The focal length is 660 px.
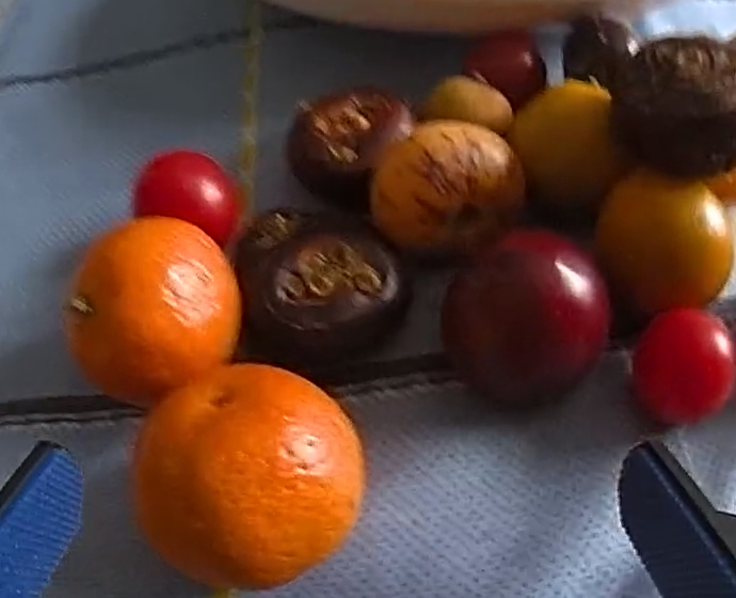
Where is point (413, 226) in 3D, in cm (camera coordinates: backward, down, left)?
(-16.4, -1.8, -1.1)

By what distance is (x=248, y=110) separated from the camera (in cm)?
23.0

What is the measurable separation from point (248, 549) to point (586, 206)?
123 millimetres

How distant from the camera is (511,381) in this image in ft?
0.471

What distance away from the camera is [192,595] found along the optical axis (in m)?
0.133

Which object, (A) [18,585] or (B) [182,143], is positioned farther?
(B) [182,143]

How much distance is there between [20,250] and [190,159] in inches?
2.94

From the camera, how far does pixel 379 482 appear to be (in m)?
0.147

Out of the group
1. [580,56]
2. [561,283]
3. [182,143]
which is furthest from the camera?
[182,143]

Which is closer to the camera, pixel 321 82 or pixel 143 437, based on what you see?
pixel 143 437

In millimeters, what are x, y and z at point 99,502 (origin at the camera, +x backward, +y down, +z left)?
(-147, 51, 66)

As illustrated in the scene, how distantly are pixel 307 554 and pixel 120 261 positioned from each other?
76mm

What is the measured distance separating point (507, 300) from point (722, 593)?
0.078 m

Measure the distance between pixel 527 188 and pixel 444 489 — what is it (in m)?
0.084

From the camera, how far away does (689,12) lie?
10.02 inches

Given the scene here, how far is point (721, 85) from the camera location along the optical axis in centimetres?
13.4

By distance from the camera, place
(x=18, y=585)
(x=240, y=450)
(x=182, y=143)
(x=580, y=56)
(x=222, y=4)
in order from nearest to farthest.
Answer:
(x=18, y=585) → (x=240, y=450) → (x=580, y=56) → (x=182, y=143) → (x=222, y=4)

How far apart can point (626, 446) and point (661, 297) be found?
37mm

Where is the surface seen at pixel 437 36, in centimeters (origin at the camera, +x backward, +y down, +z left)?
(-24.8, -10.5, -2.9)

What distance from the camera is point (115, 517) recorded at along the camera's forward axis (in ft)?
0.474

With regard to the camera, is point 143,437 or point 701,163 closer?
point 143,437

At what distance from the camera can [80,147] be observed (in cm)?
22.8

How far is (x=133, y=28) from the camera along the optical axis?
276mm
